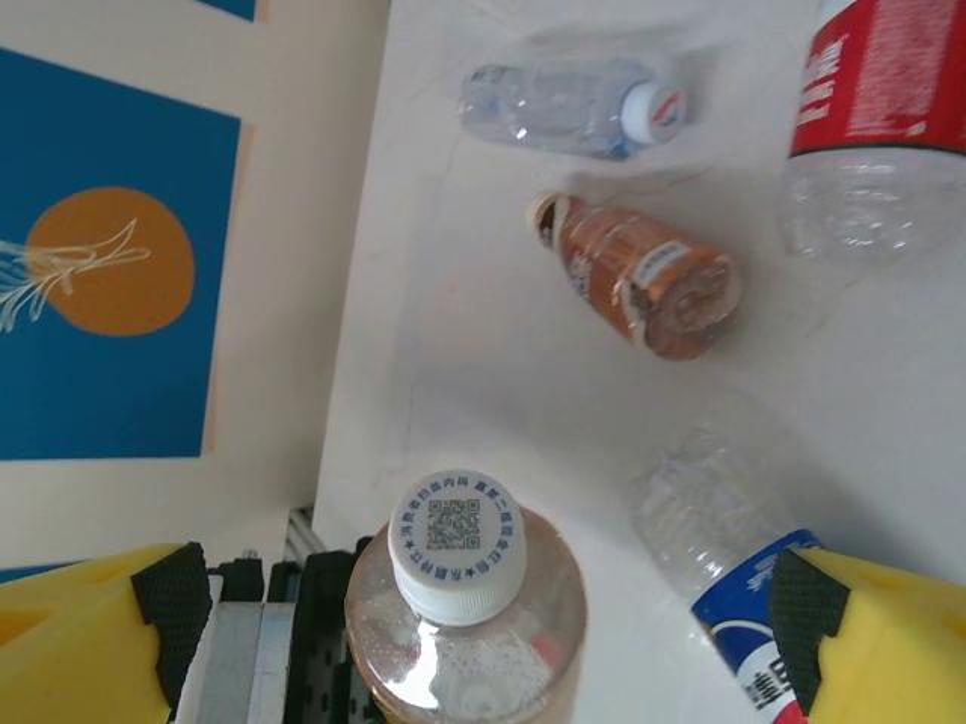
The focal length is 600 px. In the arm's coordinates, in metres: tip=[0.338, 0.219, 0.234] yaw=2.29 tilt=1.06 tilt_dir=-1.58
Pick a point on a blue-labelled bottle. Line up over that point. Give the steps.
Blue-labelled bottle: at (598, 109)
Where the gripper would land: (949, 504)
Error right in the picture ≈ -0.127 m
Error up in the picture ≈ 0.209 m
Picture right, in the arm's axes = (cos(yaw), sin(yaw)) = (cos(2.29), sin(2.29)) = (-0.659, 0.752)
Picture up, in the arm's axes = (-sin(yaw), cos(yaw)) = (-0.752, -0.659)
Move = error right × picture right + error up × picture up = -0.127 × (-0.659, 0.752) + 0.209 × (-0.752, -0.659) = (-0.073, -0.233) m
Goal = tip + move = (0.338, 0.219) + (-0.073, -0.233) = (0.265, -0.014) m
Distance to move = √((-0.073)² + (-0.233)²) = 0.244 m
Lined up to begin with (within 0.02 m)? 0.244 ≥ 0.02, so no
